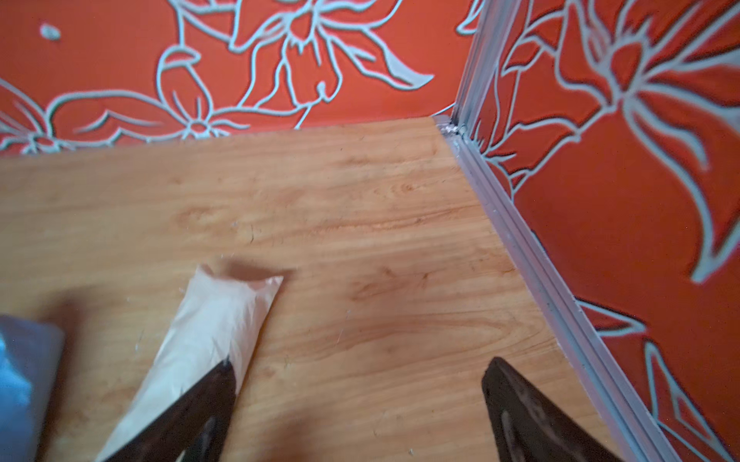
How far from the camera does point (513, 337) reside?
0.24 metres

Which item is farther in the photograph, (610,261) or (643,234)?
(610,261)

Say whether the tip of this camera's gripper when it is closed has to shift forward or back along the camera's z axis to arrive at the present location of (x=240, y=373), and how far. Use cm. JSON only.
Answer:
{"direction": "forward", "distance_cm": 11.2}

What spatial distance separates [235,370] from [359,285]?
0.13 m

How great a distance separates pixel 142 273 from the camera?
275 millimetres

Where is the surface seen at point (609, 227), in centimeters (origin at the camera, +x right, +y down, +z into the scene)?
(24.3, 0.2, 25.3)

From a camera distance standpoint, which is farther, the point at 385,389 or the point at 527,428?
the point at 385,389

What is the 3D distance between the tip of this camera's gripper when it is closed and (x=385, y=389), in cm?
14.3

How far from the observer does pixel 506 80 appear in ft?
1.24

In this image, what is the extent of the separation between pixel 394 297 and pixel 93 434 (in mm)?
259

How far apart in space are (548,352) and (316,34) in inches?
17.81

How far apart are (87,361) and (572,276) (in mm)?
492

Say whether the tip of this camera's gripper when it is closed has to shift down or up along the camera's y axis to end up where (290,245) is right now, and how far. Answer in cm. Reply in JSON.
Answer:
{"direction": "up", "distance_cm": 3.0}

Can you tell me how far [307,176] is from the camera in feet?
1.20

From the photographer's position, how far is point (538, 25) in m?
0.32

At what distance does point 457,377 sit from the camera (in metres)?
0.22

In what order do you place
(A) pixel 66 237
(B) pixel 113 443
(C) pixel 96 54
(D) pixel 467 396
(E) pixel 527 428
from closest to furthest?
1. (E) pixel 527 428
2. (B) pixel 113 443
3. (D) pixel 467 396
4. (A) pixel 66 237
5. (C) pixel 96 54

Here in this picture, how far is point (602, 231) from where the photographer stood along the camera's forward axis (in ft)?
0.85

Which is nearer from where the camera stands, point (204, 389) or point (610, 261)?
point (204, 389)

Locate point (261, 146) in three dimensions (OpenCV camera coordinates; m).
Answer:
(-0.157, -0.114, 0.404)

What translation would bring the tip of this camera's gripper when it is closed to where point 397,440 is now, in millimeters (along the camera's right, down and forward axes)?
(27, 101, 100)

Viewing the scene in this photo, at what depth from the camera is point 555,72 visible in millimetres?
298

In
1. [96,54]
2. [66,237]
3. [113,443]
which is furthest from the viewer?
[96,54]

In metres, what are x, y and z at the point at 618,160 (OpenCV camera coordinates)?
(0.237, -0.056, 0.239)

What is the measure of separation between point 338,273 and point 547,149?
29.0cm

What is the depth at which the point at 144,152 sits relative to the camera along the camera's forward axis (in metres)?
0.39

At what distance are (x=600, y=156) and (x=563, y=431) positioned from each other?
0.29m
